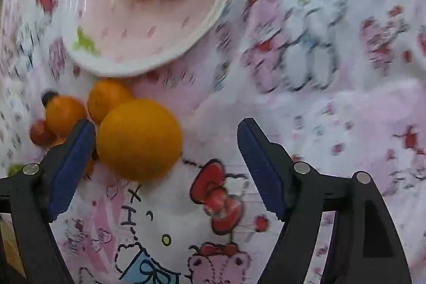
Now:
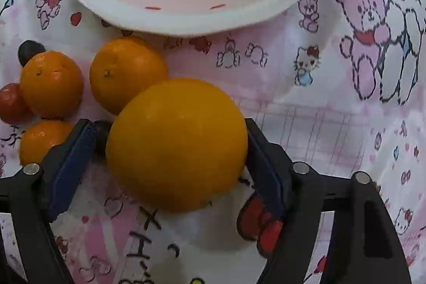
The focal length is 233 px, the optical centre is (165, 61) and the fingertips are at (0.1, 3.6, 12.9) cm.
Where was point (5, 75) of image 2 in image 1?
[34, 116]
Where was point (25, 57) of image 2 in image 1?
[46, 102]
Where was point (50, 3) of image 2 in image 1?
[58, 63]
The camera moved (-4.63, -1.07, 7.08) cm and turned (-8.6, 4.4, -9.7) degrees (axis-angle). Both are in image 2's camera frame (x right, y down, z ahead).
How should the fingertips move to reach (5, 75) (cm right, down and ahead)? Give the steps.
Match in image 1: (34, 116)
Lens distortion: too large to triangulate
Depth by eye ≈ 15.8 cm
Right of the camera ≈ -13.1 cm
Down from the camera ≈ 1.2 cm
From the fingertips = (right, down, depth) - fingertips = (-13.1, 1.2, 15.8) - (0.1, 3.6, 12.9) = (-13.2, -2.4, 2.9) cm
Is that point where the fingertips would close? no
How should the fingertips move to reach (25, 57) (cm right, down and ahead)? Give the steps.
Match in image 1: (46, 102)
Lens distortion: too large to triangulate
Depth by eye ≈ 14.5 cm
Right of the camera ≈ -10.0 cm
Down from the camera ≈ -0.3 cm
From the fingertips = (right, down, depth) - fingertips = (-10.0, -0.3, 14.5) - (0.1, 3.6, 12.9) = (-10.1, -3.9, 1.6) cm
Is that point where the fingertips would close? no
